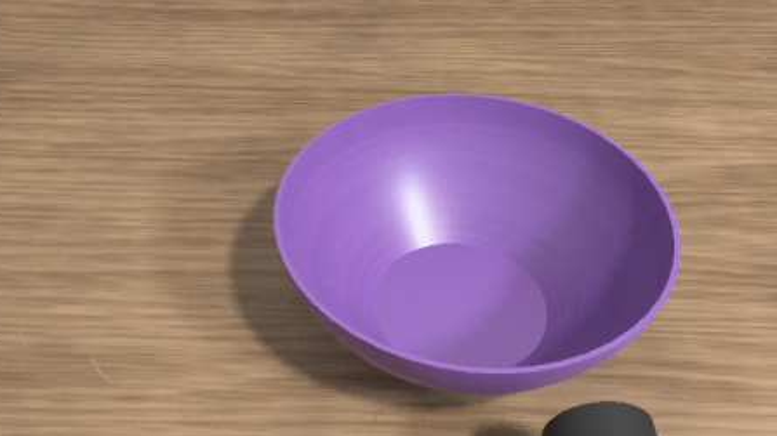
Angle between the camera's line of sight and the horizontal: 44°
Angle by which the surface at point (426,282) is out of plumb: 90°
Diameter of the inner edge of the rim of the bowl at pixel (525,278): 125 mm
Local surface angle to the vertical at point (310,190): 24°
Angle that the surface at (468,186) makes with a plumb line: 39°
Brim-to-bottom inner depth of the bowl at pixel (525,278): 48 mm
